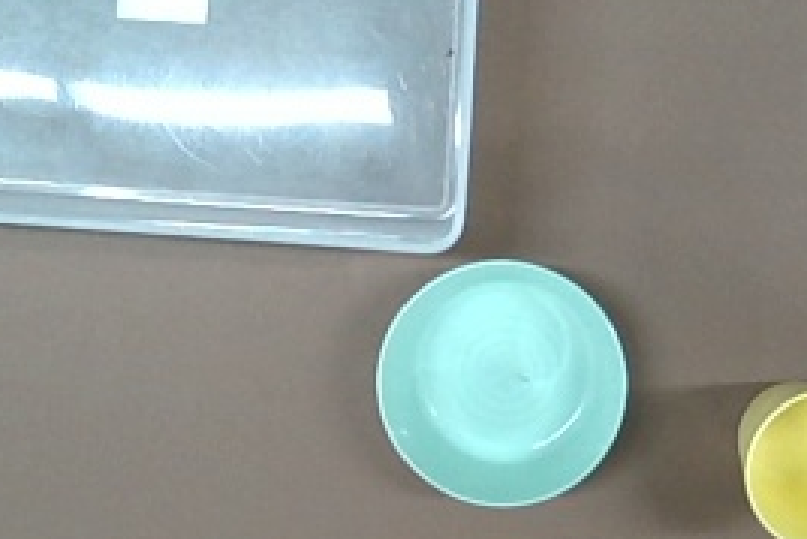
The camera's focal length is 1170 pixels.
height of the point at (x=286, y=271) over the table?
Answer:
0.0in.
